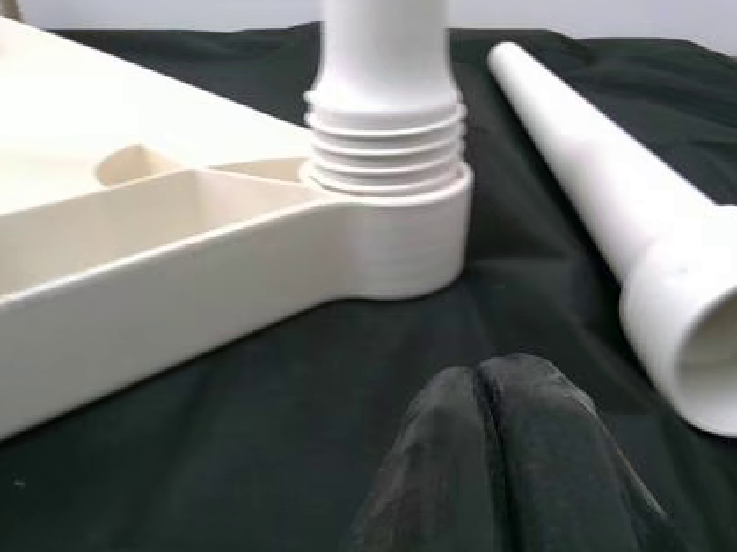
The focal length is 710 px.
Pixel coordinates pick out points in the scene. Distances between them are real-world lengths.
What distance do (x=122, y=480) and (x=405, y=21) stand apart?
0.437 feet

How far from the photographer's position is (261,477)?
0.15m

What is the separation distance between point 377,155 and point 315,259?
3.4 cm

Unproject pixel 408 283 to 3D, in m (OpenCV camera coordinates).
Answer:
(0.013, 0.003, 0.215)

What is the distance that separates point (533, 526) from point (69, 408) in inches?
5.72

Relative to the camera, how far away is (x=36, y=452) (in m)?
0.17

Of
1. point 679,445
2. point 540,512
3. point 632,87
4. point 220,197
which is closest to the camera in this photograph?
point 540,512

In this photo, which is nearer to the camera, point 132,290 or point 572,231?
point 132,290

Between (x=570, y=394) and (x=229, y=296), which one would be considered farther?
(x=229, y=296)

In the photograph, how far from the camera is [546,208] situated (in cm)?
26.9

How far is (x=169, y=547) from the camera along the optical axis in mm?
139

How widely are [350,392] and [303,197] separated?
0.06 m

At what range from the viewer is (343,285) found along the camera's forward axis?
21.4 cm

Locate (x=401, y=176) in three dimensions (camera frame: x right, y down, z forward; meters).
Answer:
(0.010, -0.028, 0.203)

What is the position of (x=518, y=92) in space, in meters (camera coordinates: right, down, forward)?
(0.079, -0.096, 0.368)

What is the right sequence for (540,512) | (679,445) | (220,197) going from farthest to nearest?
(220,197), (679,445), (540,512)

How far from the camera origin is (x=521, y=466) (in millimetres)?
65

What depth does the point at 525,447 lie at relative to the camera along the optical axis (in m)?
0.07

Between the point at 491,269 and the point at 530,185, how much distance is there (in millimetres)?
75

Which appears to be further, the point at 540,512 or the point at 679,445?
the point at 679,445

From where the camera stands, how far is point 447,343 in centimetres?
19.6

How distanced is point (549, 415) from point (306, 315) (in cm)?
14.7

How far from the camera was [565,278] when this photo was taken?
0.22 meters
